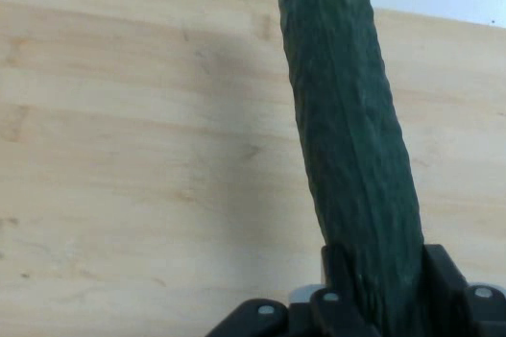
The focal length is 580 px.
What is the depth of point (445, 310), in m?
0.16
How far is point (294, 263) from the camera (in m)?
0.30
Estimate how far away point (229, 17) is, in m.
0.38
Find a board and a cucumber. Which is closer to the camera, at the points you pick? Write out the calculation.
Board: at (126, 175), depth: about 30.7 cm
Cucumber: at (350, 146), depth: about 18.8 cm
Comparison: 18.8 < 30.7
Answer: cucumber
